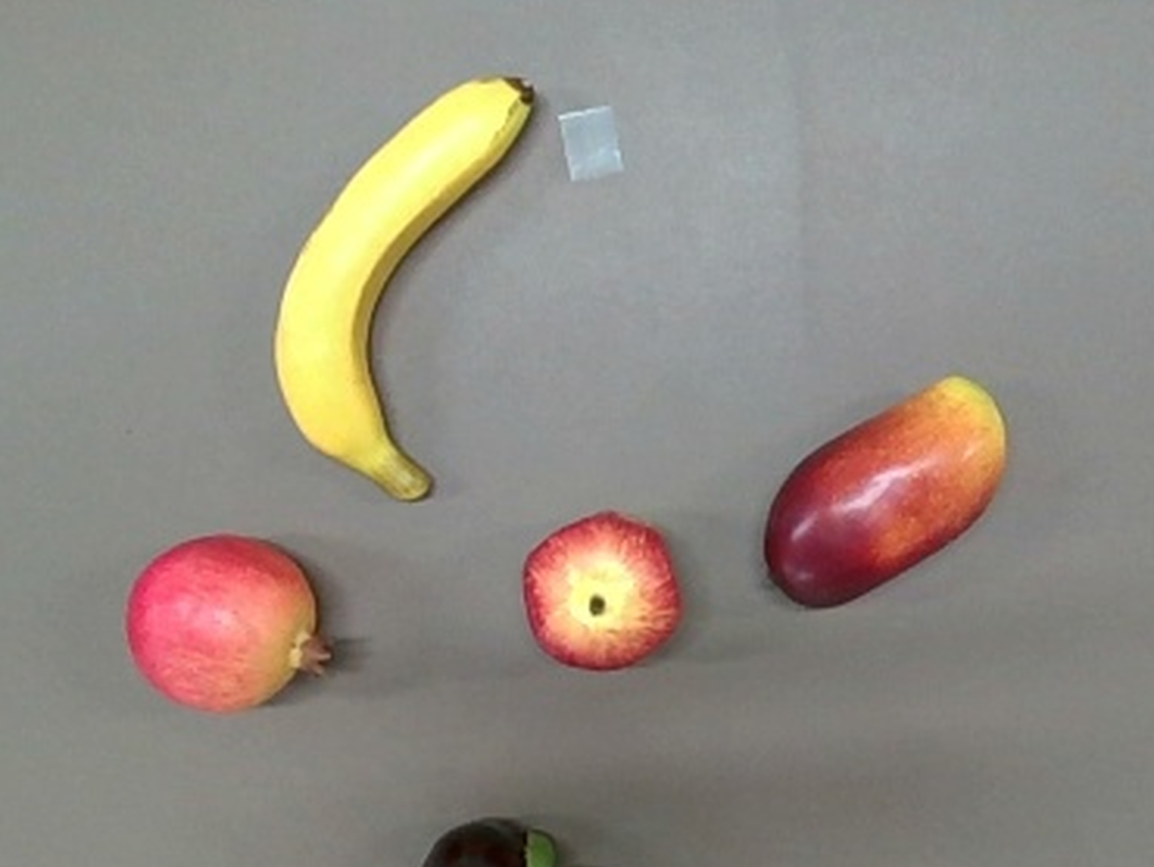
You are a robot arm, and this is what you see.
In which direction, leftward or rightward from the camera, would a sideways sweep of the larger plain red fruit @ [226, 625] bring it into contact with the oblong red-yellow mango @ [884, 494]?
rightward

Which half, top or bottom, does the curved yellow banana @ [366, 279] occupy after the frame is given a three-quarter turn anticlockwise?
top

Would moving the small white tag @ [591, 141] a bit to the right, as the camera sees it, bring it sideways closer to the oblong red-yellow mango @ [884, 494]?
yes

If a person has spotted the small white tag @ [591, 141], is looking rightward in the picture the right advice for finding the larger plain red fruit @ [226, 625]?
no

